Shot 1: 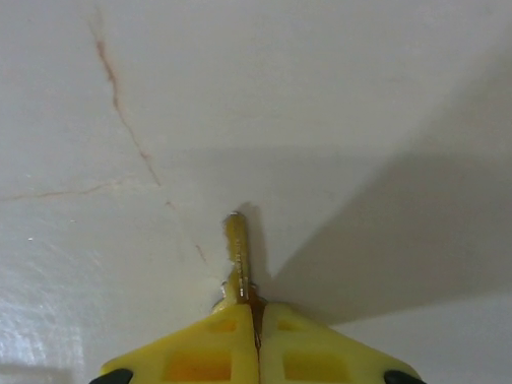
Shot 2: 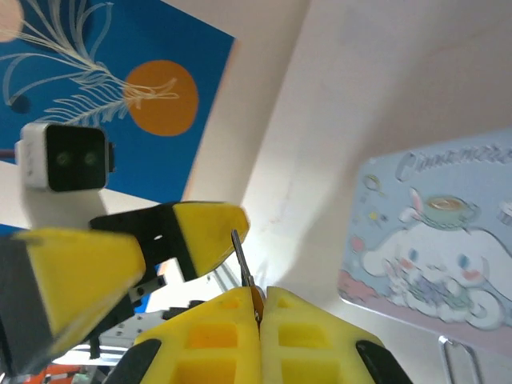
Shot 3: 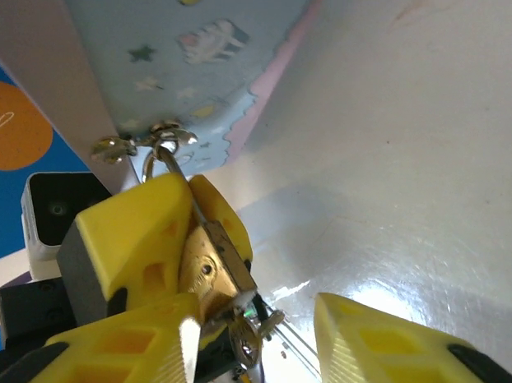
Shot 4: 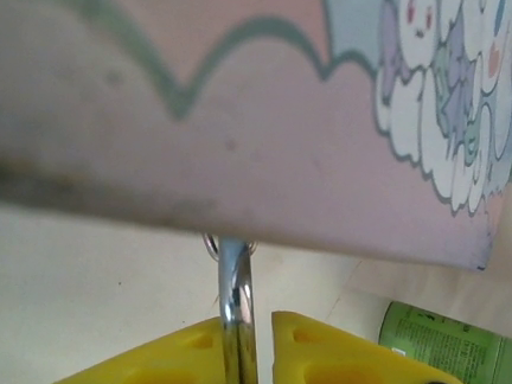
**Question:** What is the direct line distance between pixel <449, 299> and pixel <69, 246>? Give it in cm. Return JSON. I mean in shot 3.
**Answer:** {"estimate_cm": 13.8}

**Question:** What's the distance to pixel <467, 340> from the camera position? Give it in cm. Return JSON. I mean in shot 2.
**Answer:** {"estimate_cm": 17.5}

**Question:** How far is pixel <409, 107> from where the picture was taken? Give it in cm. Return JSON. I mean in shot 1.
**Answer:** {"estimate_cm": 7.3}

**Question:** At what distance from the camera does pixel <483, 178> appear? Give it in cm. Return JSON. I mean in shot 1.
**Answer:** {"estimate_cm": 7.5}

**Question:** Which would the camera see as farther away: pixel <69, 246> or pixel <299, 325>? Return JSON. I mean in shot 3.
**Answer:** {"estimate": "pixel <299, 325>"}

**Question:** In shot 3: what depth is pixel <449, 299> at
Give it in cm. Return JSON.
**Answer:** {"estimate_cm": 11.3}

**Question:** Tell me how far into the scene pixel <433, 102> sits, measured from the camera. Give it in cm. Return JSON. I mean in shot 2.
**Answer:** {"estimate_cm": 33.2}

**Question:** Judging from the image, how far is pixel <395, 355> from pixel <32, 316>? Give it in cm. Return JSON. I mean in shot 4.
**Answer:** {"estimate_cm": 7.8}

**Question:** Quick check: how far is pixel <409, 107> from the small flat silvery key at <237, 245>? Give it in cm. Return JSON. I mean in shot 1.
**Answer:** {"estimate_cm": 4.5}

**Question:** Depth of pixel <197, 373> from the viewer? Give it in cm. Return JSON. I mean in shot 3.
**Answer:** {"estimate_cm": 13.5}

